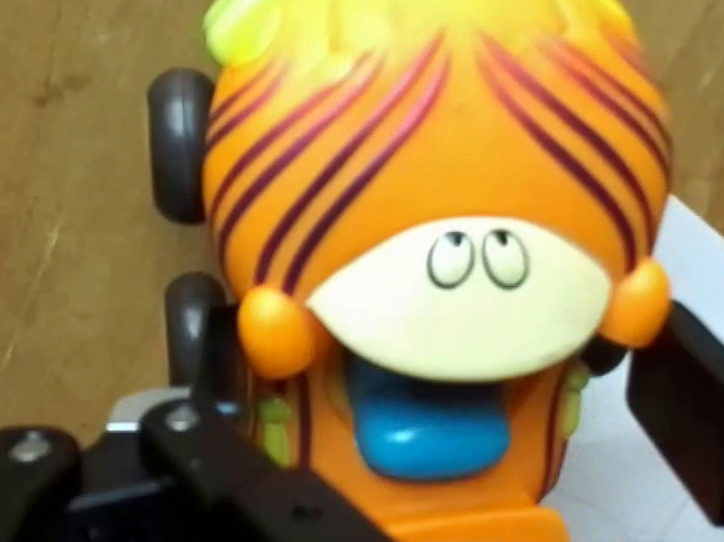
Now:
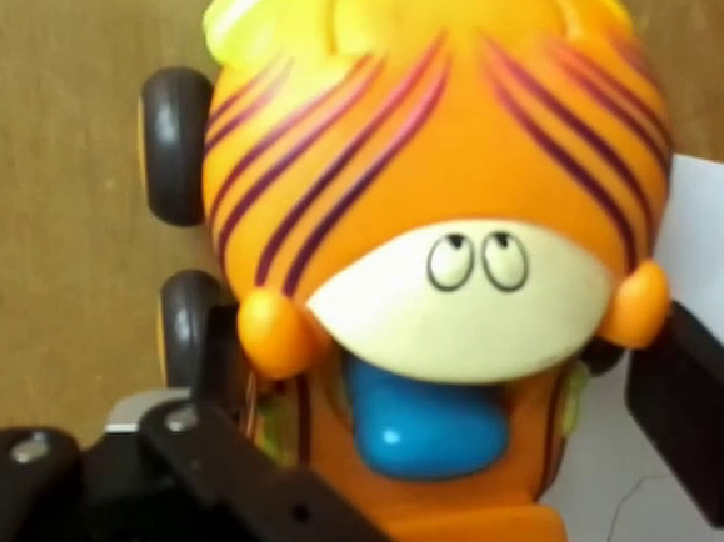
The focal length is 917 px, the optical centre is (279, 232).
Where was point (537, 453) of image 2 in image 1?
moved
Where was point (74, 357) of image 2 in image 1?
[123, 164]
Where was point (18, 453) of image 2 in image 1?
on the gripper
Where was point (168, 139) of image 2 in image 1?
moved
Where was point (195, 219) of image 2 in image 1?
moved
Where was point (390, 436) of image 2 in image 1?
moved
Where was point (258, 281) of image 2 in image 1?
moved
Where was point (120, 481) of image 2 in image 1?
on the gripper
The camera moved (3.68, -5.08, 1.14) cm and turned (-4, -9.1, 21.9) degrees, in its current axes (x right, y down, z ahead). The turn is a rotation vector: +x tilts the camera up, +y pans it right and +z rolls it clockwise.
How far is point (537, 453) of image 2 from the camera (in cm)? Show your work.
Match in image 1: it moved, so can't triangulate
Depth by eye: about 15.3 cm
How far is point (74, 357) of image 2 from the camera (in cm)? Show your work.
Match in image 1: (123, 164)
Lens distortion: small
With the camera's turn undone = (123, 164) rotated by (4, 9.1, -21.9) degrees = (240, 138)
Disparity in y = 138 - 357 = -219 px
Pixels from centre = 138 - 232 = -94 px
Depth = (focal length * move down - pixels from centre * move ahead) / disparity = (917 * (-5.08) - (-94) * 1.14) / (-219) = (-4658.36 - (-107.16)) / (-219) = -4551.2 / (-219) = 20.8 cm
